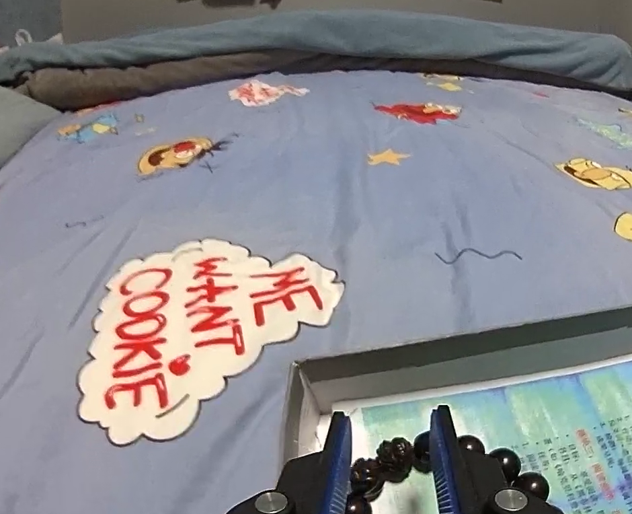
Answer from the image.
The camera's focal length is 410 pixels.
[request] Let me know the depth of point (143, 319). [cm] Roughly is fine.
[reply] Looks like 23 centimetres.
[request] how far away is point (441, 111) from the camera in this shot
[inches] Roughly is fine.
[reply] Estimated at 23 inches.
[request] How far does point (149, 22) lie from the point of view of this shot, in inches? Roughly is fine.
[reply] Depth: 69 inches.
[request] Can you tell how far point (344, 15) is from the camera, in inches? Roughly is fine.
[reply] Close to 35 inches.
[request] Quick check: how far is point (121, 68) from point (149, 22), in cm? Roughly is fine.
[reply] That's roughly 123 centimetres.
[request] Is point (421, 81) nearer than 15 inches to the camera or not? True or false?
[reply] false
